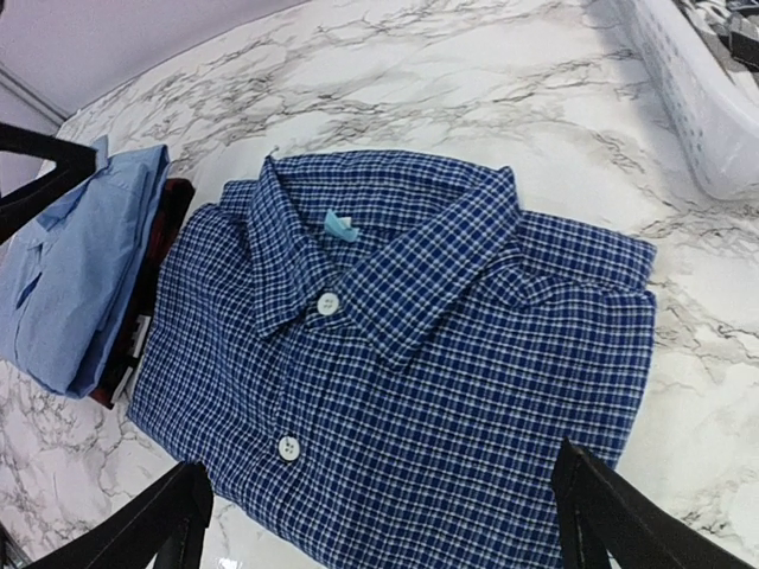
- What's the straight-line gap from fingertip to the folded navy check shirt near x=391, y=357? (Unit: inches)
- About 3.6 in
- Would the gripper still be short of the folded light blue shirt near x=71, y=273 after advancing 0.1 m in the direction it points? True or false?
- True
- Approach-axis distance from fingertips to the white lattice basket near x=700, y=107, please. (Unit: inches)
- About 3.8 in
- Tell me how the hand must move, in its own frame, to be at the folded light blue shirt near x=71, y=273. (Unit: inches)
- Left 9.7 in, then down 1.1 in, then forward 7.5 in
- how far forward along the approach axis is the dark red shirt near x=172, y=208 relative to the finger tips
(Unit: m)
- About 0.261 m
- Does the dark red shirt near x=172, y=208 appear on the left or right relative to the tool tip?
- Left
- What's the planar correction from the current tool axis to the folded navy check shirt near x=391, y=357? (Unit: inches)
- Right 0.4 in, then down 0.9 in
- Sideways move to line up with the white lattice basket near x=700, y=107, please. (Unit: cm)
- Right 15.6 cm
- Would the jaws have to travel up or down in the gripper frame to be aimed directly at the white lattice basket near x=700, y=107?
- Up
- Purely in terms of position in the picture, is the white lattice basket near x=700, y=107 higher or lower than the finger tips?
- Higher
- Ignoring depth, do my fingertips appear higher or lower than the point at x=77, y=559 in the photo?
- Higher
